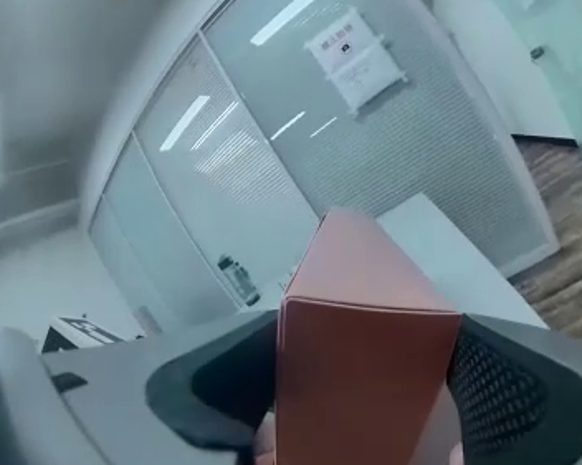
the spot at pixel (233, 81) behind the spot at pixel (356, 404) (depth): 133 cm
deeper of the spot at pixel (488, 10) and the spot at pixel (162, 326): The spot at pixel (162, 326)
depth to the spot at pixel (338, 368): 9 cm
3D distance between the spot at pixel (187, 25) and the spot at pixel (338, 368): 216 cm
